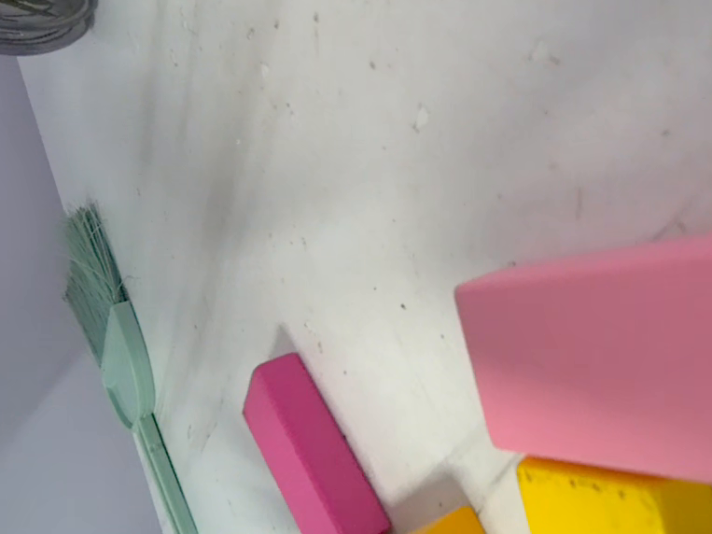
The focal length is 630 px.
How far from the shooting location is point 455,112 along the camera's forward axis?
118mm

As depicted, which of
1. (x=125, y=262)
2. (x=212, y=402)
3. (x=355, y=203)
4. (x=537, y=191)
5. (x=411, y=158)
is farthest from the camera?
(x=125, y=262)

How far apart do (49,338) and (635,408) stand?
51.9 centimetres

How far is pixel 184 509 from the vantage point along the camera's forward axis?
405 mm

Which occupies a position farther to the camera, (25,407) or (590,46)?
(25,407)

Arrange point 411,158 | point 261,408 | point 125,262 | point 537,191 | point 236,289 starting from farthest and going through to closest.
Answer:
point 125,262 > point 236,289 > point 261,408 > point 411,158 > point 537,191

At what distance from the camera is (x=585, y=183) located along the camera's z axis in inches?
3.80

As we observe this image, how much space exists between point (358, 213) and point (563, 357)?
7.7cm

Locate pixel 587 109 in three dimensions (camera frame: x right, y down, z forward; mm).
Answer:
(36, -23, 93)

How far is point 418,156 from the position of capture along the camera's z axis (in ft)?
0.432

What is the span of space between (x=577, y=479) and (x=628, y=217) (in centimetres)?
3.9

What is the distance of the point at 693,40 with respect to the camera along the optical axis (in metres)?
0.076

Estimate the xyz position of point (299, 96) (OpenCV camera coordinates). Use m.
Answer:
(-0.013, -0.041, 0.169)

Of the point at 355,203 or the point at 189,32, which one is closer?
the point at 355,203

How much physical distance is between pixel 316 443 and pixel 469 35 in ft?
0.398

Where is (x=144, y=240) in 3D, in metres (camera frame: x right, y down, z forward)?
(-0.100, -0.012, 0.336)

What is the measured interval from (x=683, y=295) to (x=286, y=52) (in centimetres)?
12.5

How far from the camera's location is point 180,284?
302 millimetres

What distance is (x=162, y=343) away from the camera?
358 millimetres

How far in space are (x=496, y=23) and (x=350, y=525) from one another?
0.433 feet

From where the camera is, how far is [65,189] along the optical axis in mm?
468

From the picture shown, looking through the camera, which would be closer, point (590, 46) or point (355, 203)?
point (590, 46)

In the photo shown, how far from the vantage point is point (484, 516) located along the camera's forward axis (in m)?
0.144
